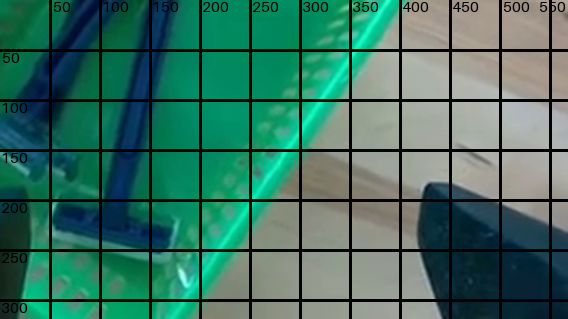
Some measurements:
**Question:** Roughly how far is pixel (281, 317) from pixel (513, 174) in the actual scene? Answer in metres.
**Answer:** ~0.098m

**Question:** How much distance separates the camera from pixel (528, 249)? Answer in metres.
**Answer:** ~0.087m

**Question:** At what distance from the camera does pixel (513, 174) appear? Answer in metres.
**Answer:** ~0.265m

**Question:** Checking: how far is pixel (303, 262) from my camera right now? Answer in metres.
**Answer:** ~0.256m

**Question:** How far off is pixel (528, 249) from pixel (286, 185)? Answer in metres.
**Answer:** ~0.171m

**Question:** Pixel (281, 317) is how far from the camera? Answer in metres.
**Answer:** ~0.255m

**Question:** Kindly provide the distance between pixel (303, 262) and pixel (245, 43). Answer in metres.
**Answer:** ~0.081m

